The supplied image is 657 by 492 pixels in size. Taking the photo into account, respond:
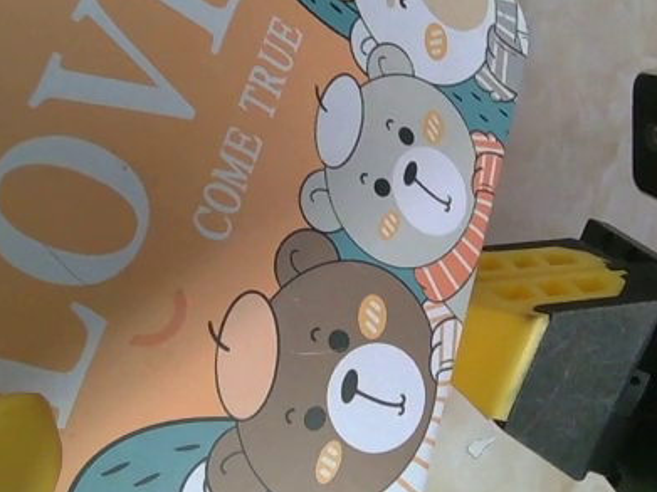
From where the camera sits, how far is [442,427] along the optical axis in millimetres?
253

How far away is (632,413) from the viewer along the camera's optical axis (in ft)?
0.623

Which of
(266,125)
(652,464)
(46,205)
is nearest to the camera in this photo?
(46,205)

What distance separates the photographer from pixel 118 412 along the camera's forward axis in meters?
0.110

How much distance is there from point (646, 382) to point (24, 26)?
17.8 centimetres

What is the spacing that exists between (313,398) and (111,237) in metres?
0.049

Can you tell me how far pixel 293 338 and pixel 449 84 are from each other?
7.0 cm

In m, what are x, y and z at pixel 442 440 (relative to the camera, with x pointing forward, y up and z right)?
(0.253, -0.073, 0.043)

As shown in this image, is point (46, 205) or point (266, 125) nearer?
point (46, 205)

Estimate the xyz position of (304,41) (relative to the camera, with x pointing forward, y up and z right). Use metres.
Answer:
(0.130, 0.041, -0.005)

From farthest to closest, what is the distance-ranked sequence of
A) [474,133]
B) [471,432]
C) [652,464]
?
[471,432] → [652,464] → [474,133]

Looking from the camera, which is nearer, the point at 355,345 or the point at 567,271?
the point at 355,345

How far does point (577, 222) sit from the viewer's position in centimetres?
30.6

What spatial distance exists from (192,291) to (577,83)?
0.255 metres

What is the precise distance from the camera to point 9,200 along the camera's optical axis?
101 millimetres

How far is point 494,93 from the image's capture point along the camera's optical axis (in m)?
0.161

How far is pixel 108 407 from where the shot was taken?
109 millimetres

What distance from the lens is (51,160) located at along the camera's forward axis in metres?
0.104

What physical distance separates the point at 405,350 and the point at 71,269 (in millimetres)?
70

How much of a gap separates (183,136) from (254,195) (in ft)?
0.055

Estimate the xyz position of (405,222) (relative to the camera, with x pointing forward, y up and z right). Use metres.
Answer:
(0.143, 0.005, 0.017)

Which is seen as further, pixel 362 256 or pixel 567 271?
pixel 567 271

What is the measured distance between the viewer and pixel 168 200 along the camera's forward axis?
0.375 feet
